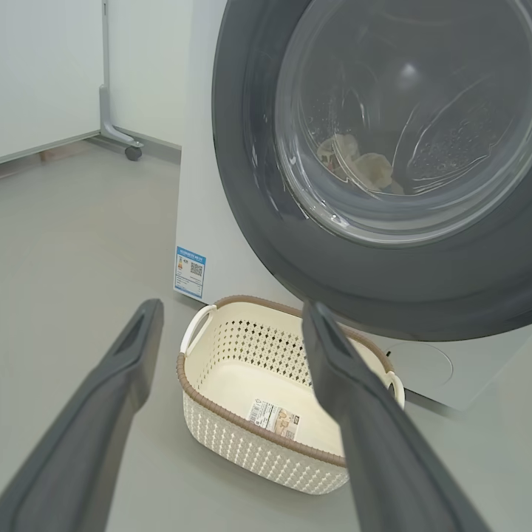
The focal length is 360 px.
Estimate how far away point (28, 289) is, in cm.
78.5
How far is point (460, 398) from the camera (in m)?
0.613
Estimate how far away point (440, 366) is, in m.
0.597
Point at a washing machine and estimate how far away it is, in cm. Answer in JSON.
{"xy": [442, 146], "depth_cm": 47.9}
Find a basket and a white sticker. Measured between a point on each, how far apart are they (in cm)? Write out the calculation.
Basket: pixel (288, 423), depth ~ 58.8 cm
White sticker: pixel (190, 261), depth ~ 72.5 cm
Difference across the image ~ 31.6 cm
Depth difference = 72.5 - 58.8 = 13.7 cm
Distance = sqrt(difference across the image**2 + depth difference**2) = sqrt(31.6**2 + 13.7**2) = 34.4 cm
